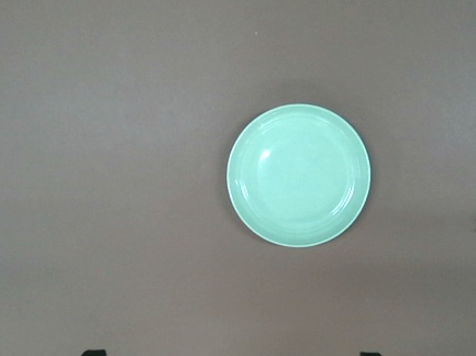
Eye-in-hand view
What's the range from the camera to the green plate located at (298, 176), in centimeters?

61.7

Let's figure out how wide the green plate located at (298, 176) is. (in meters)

0.201

